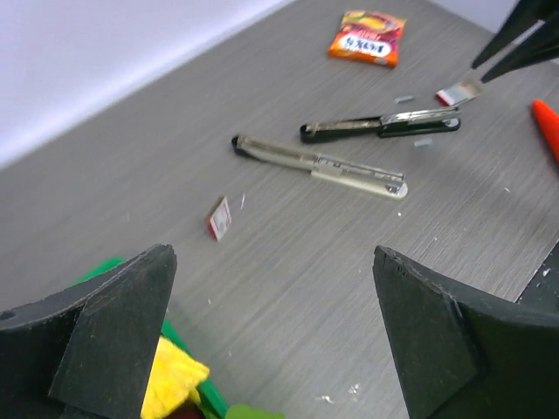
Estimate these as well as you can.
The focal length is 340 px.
Input: Let me know how far beyond the surface at (459, 306) the surface at (534, 240) sits along the viewing direction. In inches, please. Just the number.
Output: 16.5
Input: closer to camera: the surface at (32, 292) or the surface at (26, 367)?
Output: surface at (26, 367)
Input: Estimate depth: the surface at (86, 370). In inches, please. Just the number.
Output: 3.2
Input: What's the camera depth reading for the surface at (521, 340)? In inches, please. Just the number.
Output: 2.4
Input: From this vantage point, how far off is the surface at (142, 367)? In inches, please. Just the number.
Output: 4.5
